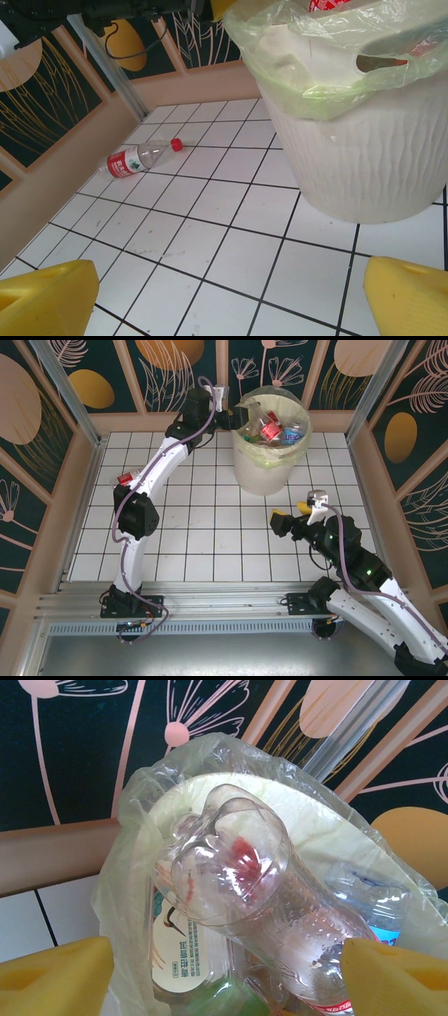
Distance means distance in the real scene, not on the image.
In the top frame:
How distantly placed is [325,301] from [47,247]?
0.606 m

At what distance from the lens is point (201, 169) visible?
2.052 ft

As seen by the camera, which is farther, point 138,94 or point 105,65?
point 138,94

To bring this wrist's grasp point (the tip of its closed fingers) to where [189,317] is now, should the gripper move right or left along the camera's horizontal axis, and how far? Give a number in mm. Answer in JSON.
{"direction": "left", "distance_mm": 50}

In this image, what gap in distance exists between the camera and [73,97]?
0.817 m

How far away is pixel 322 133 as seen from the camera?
297 millimetres

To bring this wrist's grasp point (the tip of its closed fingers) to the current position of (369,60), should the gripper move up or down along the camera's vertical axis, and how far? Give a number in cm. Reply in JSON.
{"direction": "up", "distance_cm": 12.0}

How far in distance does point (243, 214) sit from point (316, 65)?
12.12 inches

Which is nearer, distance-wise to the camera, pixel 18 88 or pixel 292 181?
pixel 292 181

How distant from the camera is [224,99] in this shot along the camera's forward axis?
0.821m

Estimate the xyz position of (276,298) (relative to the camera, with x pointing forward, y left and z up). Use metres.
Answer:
(0.368, -0.070, -0.171)

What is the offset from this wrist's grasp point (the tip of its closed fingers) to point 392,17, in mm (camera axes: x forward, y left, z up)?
(95, -114, 140)

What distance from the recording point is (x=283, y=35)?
0.755ft

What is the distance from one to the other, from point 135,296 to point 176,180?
0.263 meters

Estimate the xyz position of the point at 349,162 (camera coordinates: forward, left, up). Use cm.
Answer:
(31.9, -14.5, 1.0)

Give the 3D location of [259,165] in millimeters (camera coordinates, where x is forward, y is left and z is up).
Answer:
(564, -74, 11)

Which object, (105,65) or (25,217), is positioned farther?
(105,65)

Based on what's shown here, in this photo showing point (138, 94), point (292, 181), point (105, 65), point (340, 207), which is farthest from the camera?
point (138, 94)

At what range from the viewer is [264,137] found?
2.047 ft

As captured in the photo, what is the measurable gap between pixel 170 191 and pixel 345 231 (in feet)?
1.198

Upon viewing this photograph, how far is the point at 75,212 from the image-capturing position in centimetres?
69.4

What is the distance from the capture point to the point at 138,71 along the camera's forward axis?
0.890m

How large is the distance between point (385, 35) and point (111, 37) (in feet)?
2.750

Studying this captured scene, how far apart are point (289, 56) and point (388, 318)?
0.217 meters

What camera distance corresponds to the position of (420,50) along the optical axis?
19.6 centimetres

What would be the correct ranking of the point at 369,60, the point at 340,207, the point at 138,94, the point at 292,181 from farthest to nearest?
1. the point at 138,94
2. the point at 292,181
3. the point at 340,207
4. the point at 369,60

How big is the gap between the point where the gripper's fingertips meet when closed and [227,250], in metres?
0.369
